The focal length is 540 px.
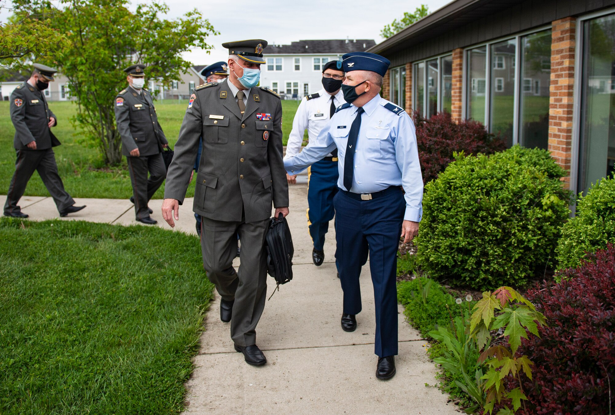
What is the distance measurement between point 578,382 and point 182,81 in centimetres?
1100

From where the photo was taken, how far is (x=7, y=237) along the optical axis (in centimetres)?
608

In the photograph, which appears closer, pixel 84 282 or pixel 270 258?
pixel 270 258

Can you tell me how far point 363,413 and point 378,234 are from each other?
1.18 meters

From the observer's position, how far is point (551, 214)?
4703 mm

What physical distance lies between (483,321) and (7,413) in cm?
277

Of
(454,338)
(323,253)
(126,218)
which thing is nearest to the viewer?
(454,338)

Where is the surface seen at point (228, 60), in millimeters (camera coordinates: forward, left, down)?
(3781, 554, -1033)

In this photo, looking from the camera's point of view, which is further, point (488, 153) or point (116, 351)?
point (488, 153)

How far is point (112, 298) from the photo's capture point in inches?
185

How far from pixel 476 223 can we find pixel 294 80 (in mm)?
54433

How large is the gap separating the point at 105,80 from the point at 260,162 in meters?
8.13

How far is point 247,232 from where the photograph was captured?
386 cm

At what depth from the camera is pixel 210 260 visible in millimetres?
3904

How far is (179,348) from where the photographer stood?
3.84 m

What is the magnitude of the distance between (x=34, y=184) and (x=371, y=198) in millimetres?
8001

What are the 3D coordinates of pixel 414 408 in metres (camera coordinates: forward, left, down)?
(3.19, -0.64, 1.20)

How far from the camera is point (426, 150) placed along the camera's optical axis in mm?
7508

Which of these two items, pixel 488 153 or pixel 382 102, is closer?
pixel 382 102

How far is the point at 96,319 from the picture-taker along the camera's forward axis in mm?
4285

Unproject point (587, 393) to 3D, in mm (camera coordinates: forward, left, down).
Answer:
(2262, -1181, 785)

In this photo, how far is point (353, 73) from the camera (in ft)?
12.2

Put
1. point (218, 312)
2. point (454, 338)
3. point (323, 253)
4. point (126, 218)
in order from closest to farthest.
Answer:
point (454, 338) < point (218, 312) < point (323, 253) < point (126, 218)
